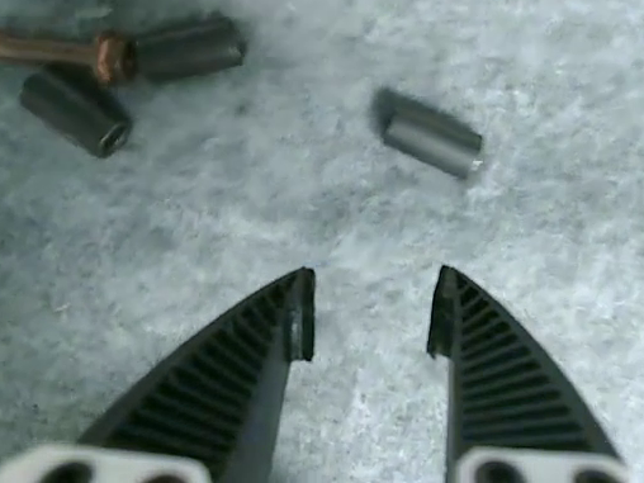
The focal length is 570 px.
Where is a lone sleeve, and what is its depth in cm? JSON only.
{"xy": [431, 135], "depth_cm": 20.1}
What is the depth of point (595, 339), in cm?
21.5
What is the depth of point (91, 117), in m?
0.199
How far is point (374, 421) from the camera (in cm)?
21.8
